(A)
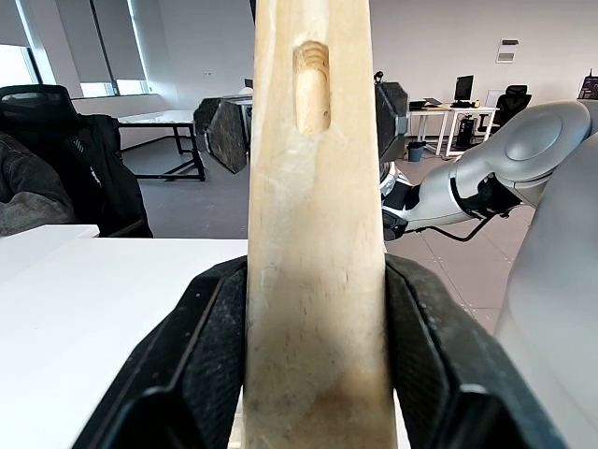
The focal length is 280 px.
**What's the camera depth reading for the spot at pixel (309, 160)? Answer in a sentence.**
The camera sees the spot at pixel (309, 160) at a depth of 8.0 centimetres.

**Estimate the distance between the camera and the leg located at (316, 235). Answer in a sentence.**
The camera is separated from the leg located at (316, 235) by 7.6 centimetres.

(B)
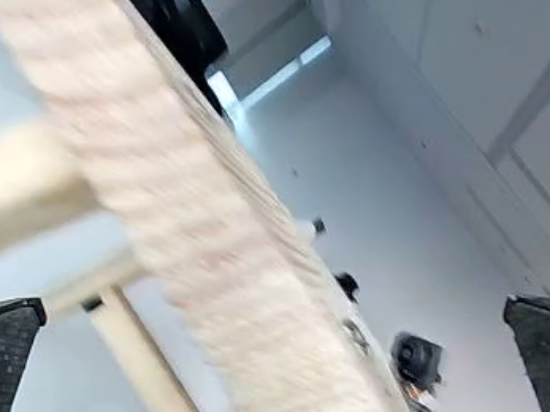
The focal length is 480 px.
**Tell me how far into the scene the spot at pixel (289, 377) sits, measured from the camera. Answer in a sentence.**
From the viewpoint of this photo, the spot at pixel (289, 377) is 8.6 centimetres away.

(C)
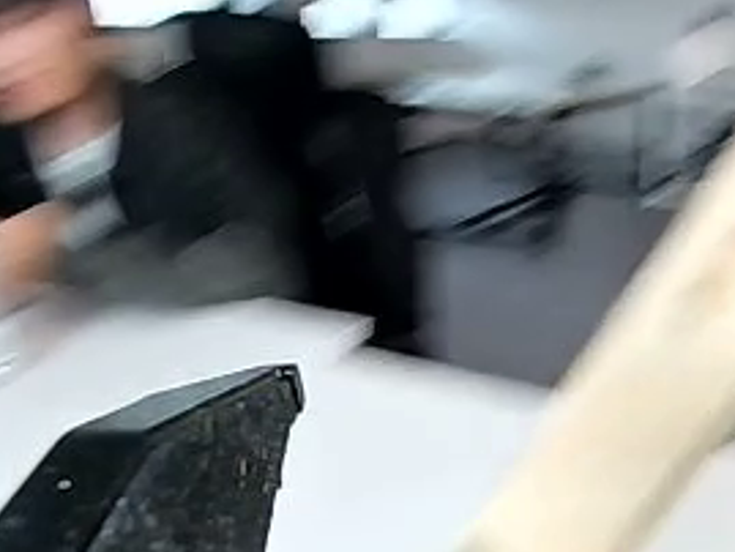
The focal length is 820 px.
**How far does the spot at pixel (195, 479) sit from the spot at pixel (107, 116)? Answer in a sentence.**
The spot at pixel (195, 479) lies at a distance from the spot at pixel (107, 116) of about 107.0 centimetres.

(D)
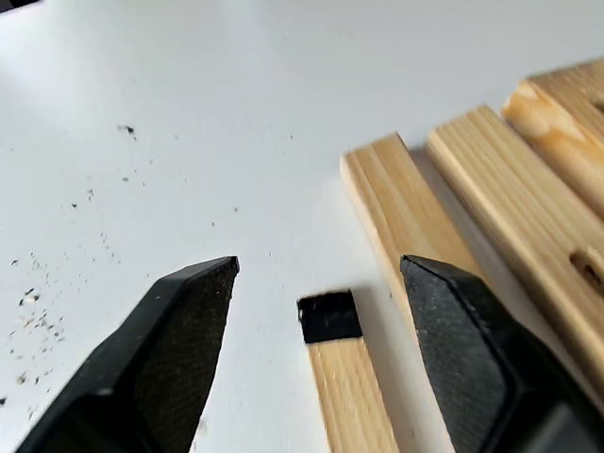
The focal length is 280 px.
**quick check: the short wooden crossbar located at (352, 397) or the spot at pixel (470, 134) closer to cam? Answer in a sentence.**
Weighing the short wooden crossbar located at (352, 397) against the spot at pixel (470, 134) for camera distance, the nearer is the short wooden crossbar located at (352, 397).

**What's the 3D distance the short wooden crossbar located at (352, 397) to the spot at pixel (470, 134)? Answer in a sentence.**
distance from the short wooden crossbar located at (352, 397) to the spot at pixel (470, 134) is roughly 15.6 centimetres

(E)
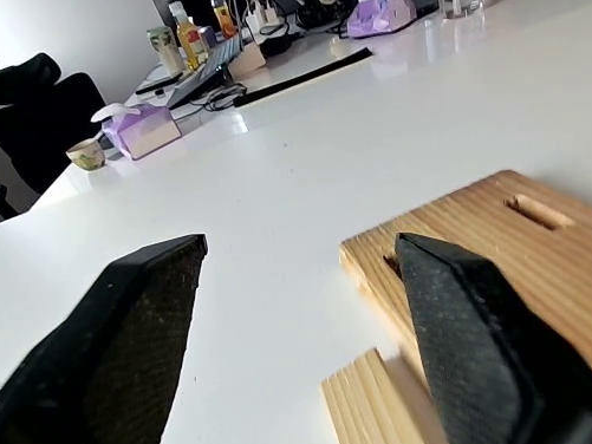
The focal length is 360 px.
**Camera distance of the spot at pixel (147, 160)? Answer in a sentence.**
The spot at pixel (147, 160) is at a depth of 60.3 centimetres.

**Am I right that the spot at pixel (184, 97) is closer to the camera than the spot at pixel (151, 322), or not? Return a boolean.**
false

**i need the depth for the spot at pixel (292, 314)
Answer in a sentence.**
The spot at pixel (292, 314) is at a depth of 24.2 centimetres.

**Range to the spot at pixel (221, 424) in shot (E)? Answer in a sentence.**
Measured from the camera, the spot at pixel (221, 424) in shot (E) is 19.7 centimetres away.

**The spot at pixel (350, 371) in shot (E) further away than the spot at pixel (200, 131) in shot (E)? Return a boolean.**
false

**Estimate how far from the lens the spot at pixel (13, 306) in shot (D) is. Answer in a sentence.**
From the lens, the spot at pixel (13, 306) in shot (D) is about 16.6 centimetres away.

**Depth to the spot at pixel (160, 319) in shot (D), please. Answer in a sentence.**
The range from the camera to the spot at pixel (160, 319) in shot (D) is 6.0 centimetres.

